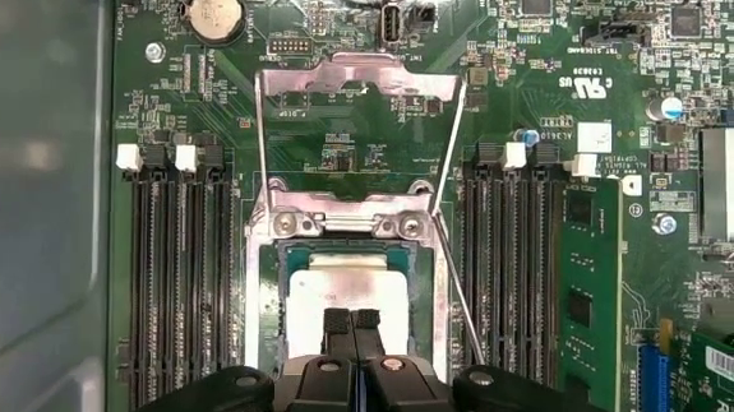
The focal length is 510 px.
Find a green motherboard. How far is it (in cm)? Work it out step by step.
Position in the image: (298, 82)
Edge pixels: (112, 175), (718, 193)
Apparent span = sqrt((718 - 112)^2 + (193 - 175)^2) = 606 px
Actual span ≈ 22.5 cm
Distance = focal length * actual span / apparent span = 510 * 22.5 / 606 = 18.9 cm
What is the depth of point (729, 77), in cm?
19.2
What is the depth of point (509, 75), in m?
0.193
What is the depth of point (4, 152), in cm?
13.2
